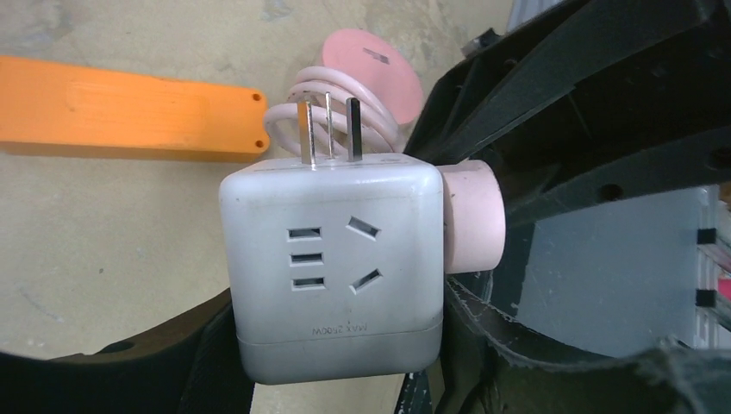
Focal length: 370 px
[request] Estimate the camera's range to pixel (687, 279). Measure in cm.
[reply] 61.6 cm.
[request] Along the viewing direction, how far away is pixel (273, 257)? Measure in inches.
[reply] 3.6 in.
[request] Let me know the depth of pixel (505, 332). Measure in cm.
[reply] 8.5 cm.
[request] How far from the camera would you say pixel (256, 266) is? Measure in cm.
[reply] 9.2 cm.
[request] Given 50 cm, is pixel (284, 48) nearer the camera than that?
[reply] Yes.
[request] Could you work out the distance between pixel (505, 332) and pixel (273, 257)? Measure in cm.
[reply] 5.8 cm.
